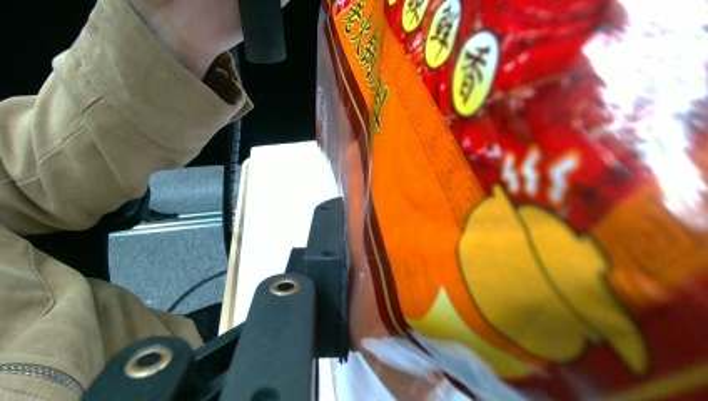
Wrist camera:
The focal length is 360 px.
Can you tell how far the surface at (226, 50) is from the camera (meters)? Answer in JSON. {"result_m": 0.255}
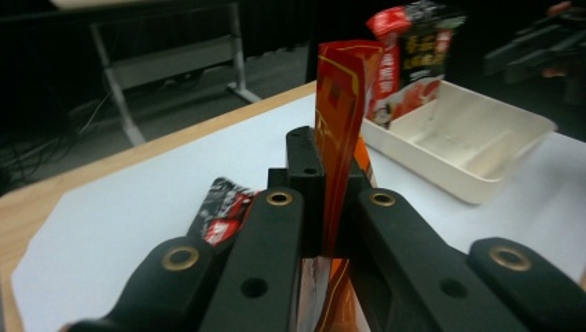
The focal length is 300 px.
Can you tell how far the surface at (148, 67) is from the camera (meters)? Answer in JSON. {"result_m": 1.684}
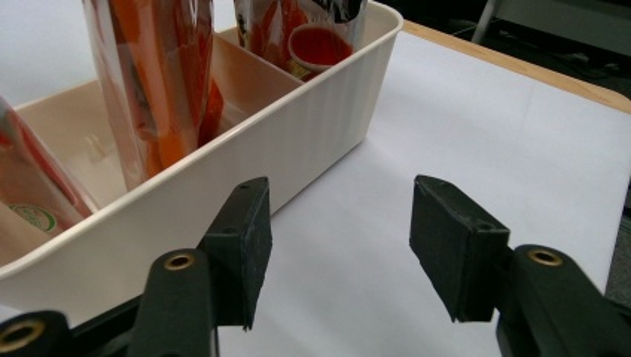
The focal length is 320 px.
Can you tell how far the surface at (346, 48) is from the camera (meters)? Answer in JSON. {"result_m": 0.174}
